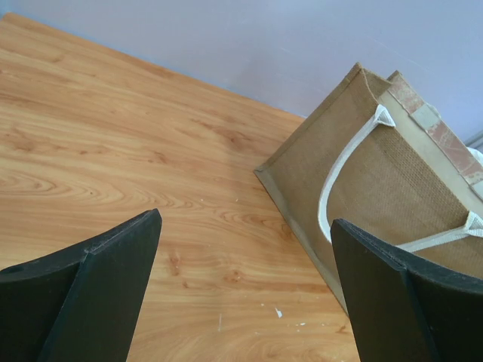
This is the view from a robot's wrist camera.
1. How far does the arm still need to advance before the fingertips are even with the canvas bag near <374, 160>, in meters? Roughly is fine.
Approx. 0.18 meters
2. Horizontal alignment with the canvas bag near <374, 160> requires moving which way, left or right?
Right
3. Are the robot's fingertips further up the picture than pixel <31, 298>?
Yes
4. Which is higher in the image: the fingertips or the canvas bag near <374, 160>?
The canvas bag near <374, 160>
